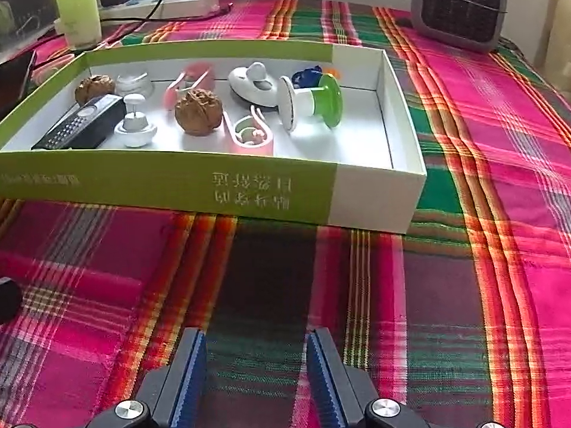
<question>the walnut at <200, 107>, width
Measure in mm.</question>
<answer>28 millimeters</answer>
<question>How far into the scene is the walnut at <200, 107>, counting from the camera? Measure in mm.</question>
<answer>197 millimeters</answer>
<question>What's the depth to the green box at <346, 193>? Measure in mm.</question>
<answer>147 millimeters</answer>
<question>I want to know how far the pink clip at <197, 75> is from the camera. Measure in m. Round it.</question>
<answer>0.24 meters</answer>
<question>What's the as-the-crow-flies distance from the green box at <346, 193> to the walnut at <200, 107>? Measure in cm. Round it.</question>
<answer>10 centimeters</answer>
